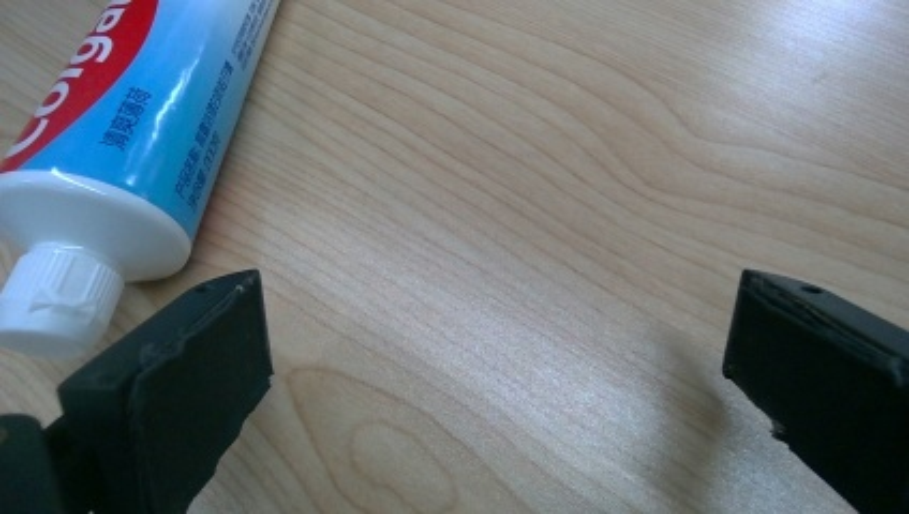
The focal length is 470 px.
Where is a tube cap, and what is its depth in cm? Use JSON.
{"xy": [65, 288], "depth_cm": 8.7}
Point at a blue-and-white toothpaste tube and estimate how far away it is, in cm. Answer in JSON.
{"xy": [108, 168], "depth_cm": 9.2}
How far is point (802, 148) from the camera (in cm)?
13.4
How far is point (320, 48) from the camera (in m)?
0.16
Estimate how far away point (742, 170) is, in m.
0.13
